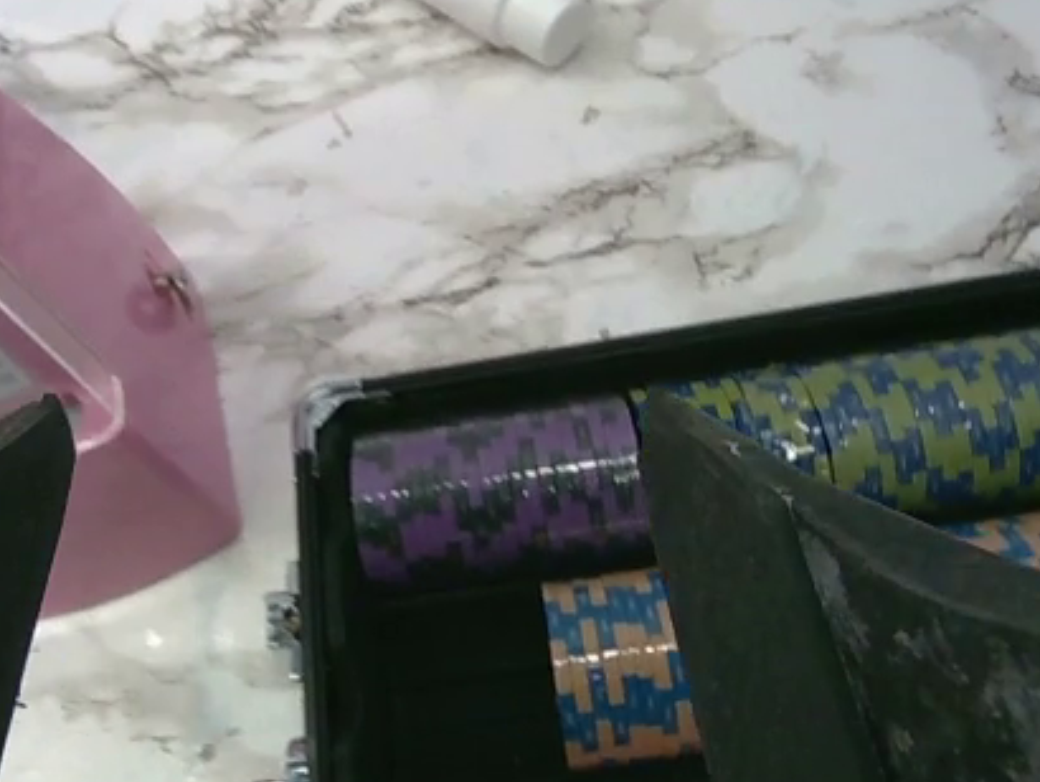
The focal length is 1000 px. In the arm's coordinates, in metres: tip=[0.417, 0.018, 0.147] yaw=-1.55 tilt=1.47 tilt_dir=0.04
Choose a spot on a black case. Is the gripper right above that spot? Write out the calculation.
Black case: pixel (432, 732)
Spot straight below the gripper: (447, 616)
Offset right in the image ≈ -0.004 m
Offset up in the image ≈ -0.024 m
Image right, in the arm's axes = (cos(yaw), sin(yaw)) = (cos(-1.55), sin(-1.55)) = (0.021, -1.000)
Image up, in the arm's axes = (-sin(yaw), cos(yaw)) = (1.000, 0.021)
Move = offset right × image right + offset up × image up = -0.004 × (0.021, -1.000) + (-0.024) × (1.000, 0.021) = (-0.024, 0.003) m
Goal = tip + move = (0.417, 0.018) + (-0.024, 0.003) = (0.393, 0.021) m
Distance to move = √((-0.024)² + 0.003²) = 0.024 m
Lined up (within 0.02 m)? 0.024 ≥ 0.02, so no
